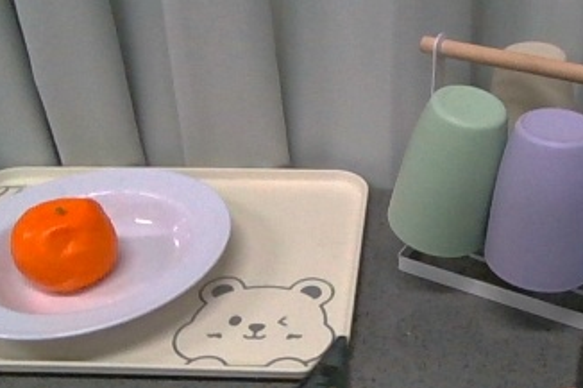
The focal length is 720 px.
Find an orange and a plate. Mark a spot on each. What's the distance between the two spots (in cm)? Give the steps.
Orange: pixel (65, 244), depth ≈ 53.1 cm
Plate: pixel (168, 217), depth ≈ 62.9 cm
Offset across the image ≈ 5.1 cm
Depth offset = 62.9 - 53.1 = 9.8 cm
Distance = √(offset across the image² + depth offset²) = √(5.1² + 9.8²) = 11.0 cm
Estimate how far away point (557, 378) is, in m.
0.485
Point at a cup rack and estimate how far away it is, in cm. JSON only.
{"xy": [578, 310], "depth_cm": 52.2}
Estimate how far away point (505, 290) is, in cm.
54.4
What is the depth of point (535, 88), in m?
0.552
